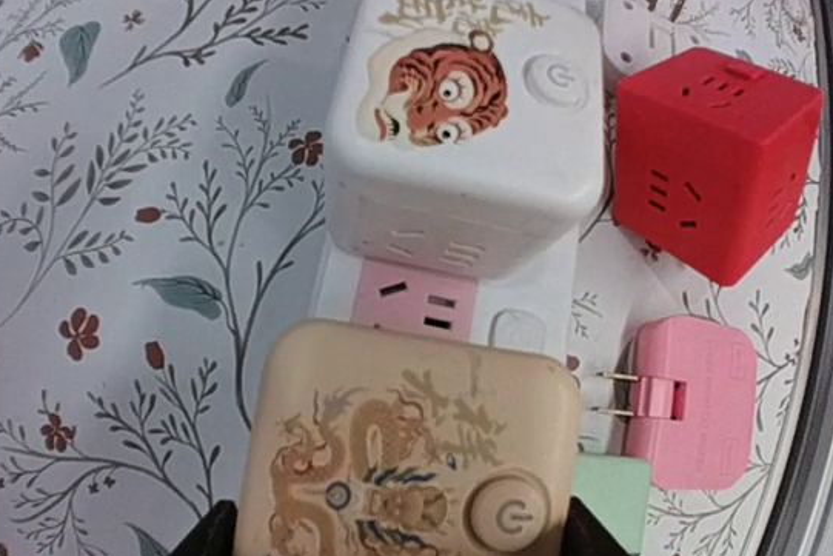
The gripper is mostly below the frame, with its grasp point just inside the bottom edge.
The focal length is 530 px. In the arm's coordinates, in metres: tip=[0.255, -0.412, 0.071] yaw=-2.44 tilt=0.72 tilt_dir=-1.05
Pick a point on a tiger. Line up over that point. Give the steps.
Tiger: pixel (448, 87)
Spot straight below the gripper: (395, 532)
Offset right in the image ~ 0.007 m
Offset up in the image ~ 0.084 m
Image right, in the arm's axes = (cos(yaw), sin(yaw)) = (cos(-2.44), sin(-2.44)) = (-0.764, -0.645)
Image up, in the arm's axes = (-sin(yaw), cos(yaw)) = (0.645, -0.764)
Move = offset right * image right + offset up * image up = 0.007 * (-0.764, -0.645) + 0.084 * (0.645, -0.764) = (0.049, -0.069) m
New position = tip + move = (0.255, -0.412) + (0.049, -0.069) = (0.304, -0.481) m
Length of the move = sqrt(0.049**2 + (-0.069)**2) = 0.085 m
Lined up before the move (within 0.02 m)? 0.085 >= 0.02, so no
